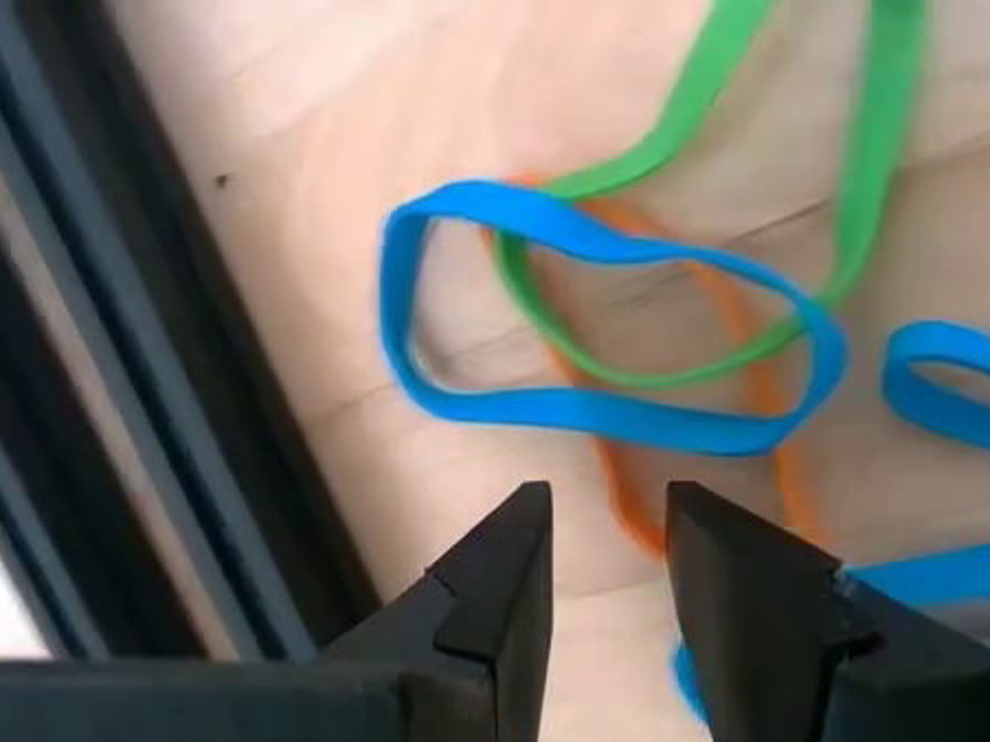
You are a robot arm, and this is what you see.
Query: Identify whether the black frame rail at (x=38, y=391) is left or right of the gripper in the image.
Result: left
Query: Depth of the black frame rail at (x=38, y=391) from the viewer? (Unit: cm)
Result: 14.3 centimetres
